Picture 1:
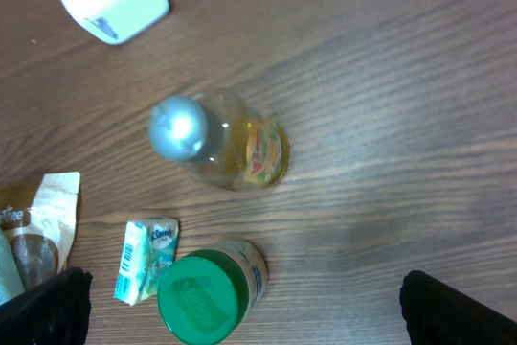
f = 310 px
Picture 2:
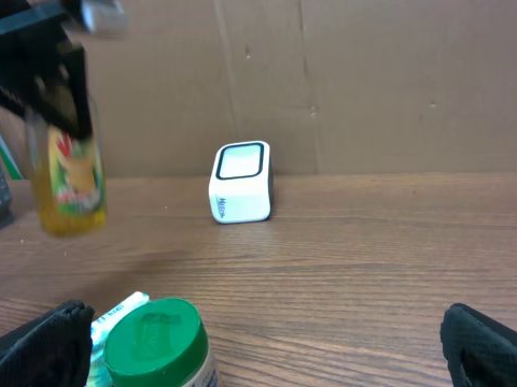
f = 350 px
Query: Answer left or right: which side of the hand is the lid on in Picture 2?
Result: Left.
